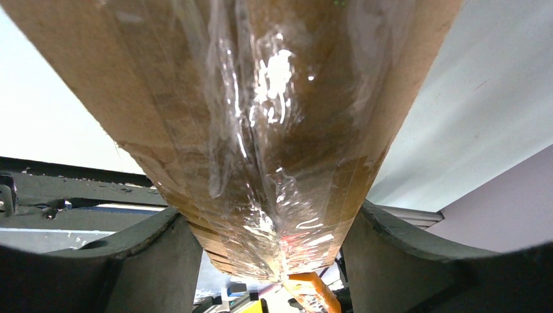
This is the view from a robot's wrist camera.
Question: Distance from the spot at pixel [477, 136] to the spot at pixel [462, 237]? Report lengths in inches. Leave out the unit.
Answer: 13.4

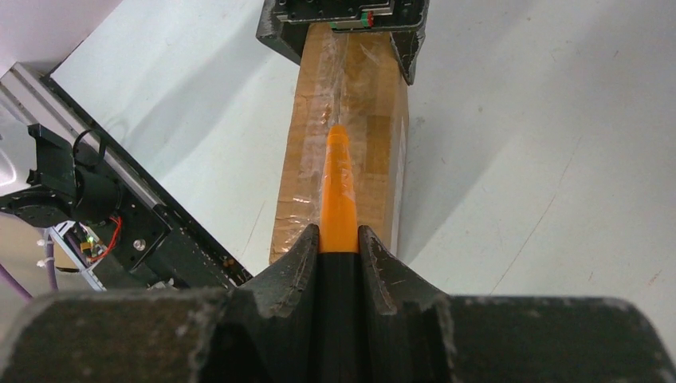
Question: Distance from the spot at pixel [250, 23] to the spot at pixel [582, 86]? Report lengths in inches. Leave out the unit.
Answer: 17.2

